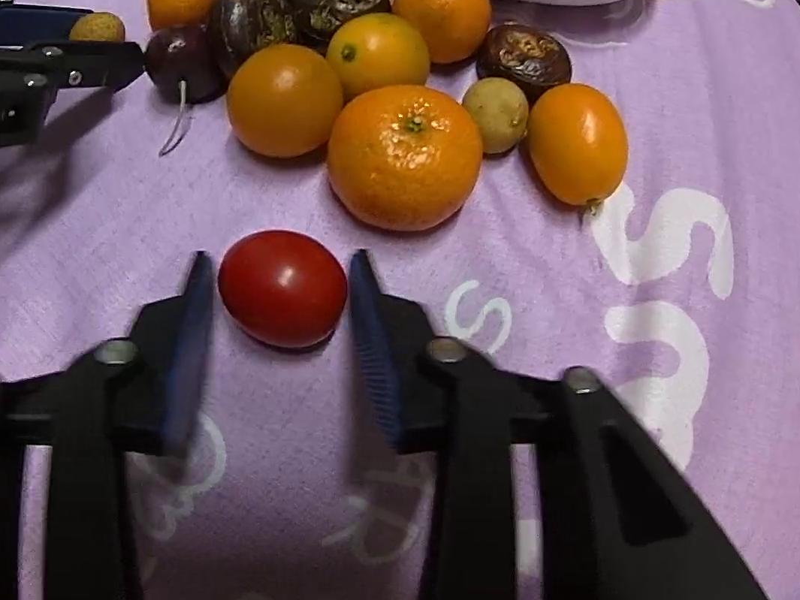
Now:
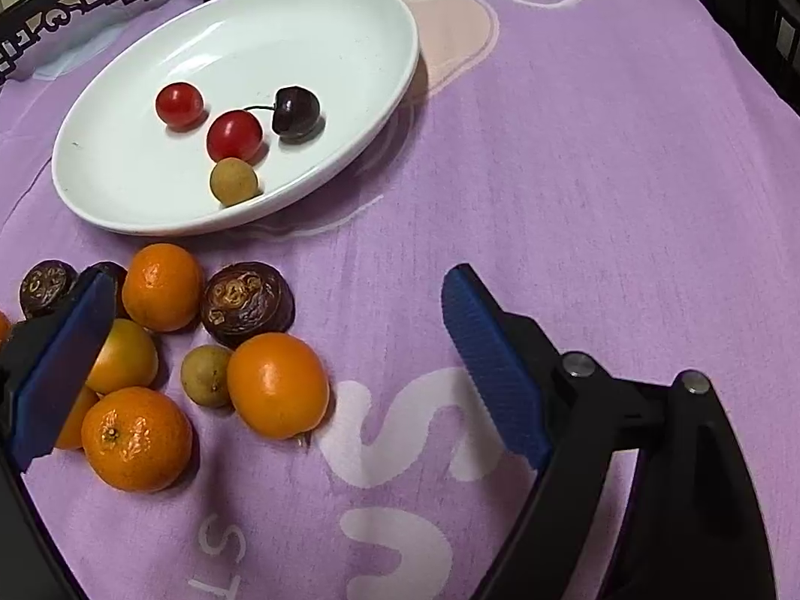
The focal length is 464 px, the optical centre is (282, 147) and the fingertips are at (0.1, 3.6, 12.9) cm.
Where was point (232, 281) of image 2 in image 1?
[526, 35]
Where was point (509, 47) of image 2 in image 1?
[711, 1]
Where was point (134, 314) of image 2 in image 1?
[416, 20]
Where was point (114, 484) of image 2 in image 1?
[365, 204]
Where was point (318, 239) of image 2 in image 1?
[576, 49]
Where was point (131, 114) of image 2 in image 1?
out of view
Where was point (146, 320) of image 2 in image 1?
[434, 31]
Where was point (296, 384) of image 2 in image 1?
[612, 138]
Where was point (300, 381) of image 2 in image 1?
[620, 137]
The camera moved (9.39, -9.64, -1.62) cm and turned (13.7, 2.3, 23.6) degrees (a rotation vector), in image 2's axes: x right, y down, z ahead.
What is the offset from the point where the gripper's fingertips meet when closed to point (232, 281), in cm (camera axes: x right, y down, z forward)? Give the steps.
Match in image 1: (526, 35)
Lens distortion: too large to triangulate
Estimated depth ~ 19.2 cm
Right of the camera ~ -2.1 cm
Down from the camera ~ 5.8 cm
Offset = (right, down, depth) - fingertips = (-2.1, 5.8, 19.2) - (0.1, 3.6, 12.9) = (-2.2, 2.2, 6.3) cm
Is that point where the fingertips would close? no
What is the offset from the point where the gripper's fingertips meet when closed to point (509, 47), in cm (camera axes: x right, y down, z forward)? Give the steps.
Match in image 1: (711, 1)
Lens distortion: too large to triangulate
Estimated depth ~ 26.4 cm
Right of the camera ~ 14.4 cm
Down from the camera ~ -6.3 cm
Offset = (right, down, depth) - fingertips = (14.4, -6.3, 26.4) - (0.1, 3.6, 12.9) = (14.3, -9.9, 13.5) cm
Is that point where the fingertips would close? no
